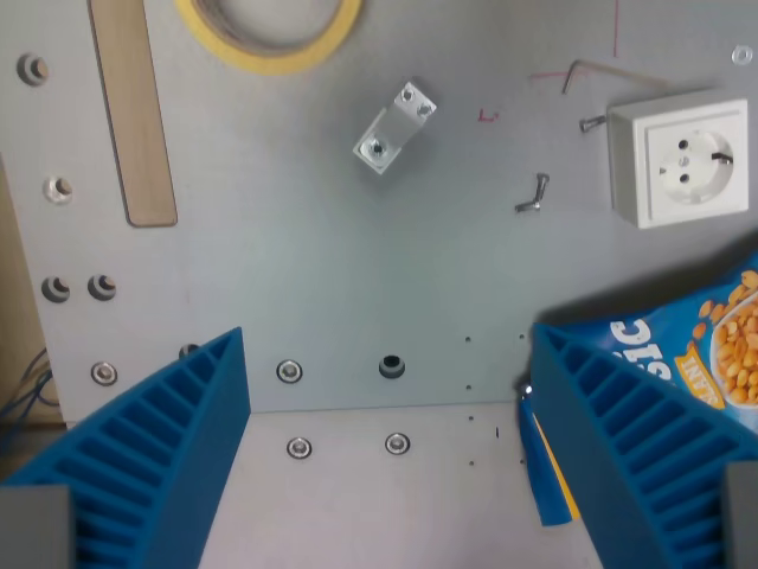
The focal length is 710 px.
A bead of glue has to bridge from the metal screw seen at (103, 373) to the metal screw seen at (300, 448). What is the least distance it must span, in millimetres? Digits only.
125

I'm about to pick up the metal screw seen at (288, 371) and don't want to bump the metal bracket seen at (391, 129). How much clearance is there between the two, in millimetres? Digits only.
146

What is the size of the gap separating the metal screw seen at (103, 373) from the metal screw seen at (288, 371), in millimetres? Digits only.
107

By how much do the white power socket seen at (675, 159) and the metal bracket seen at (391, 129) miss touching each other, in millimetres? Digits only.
101

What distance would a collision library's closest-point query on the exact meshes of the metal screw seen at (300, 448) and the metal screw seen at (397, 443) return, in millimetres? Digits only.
52

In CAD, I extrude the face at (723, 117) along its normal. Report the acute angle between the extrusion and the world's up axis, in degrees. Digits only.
2

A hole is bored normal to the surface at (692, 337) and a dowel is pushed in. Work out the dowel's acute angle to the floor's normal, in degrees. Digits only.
13

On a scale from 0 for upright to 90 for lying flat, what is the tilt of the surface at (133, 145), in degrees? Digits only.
89

